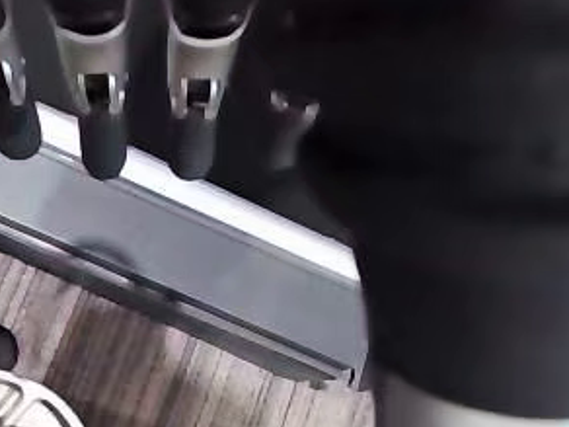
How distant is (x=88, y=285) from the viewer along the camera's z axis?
55.4 centimetres

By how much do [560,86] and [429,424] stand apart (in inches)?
1.73

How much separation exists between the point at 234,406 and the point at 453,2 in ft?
1.845

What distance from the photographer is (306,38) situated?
0.219ft

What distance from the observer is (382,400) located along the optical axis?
0.085m

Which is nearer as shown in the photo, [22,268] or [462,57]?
[462,57]

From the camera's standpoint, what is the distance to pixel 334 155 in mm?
72

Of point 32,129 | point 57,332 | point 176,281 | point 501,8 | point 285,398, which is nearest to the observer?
point 501,8

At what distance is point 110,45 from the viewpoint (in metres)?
0.145

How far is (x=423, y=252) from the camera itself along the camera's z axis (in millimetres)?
69

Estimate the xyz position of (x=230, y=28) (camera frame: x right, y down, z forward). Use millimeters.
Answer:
(-13, -41, 142)

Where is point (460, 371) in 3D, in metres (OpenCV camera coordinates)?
(0.021, 0.019, 0.075)

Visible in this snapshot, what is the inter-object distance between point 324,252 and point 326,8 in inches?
18.21

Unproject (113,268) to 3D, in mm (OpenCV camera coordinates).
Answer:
(-138, 43, 464)

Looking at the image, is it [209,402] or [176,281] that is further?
[209,402]

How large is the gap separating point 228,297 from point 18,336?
21.5 centimetres

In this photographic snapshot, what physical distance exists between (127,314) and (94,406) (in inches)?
3.79

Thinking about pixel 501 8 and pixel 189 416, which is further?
pixel 189 416

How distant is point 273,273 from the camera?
1.654ft

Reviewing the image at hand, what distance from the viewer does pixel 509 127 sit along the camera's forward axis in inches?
2.38

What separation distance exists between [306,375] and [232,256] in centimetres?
13.9

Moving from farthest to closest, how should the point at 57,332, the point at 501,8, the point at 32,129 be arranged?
1. the point at 57,332
2. the point at 32,129
3. the point at 501,8

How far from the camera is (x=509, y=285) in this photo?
0.220 ft
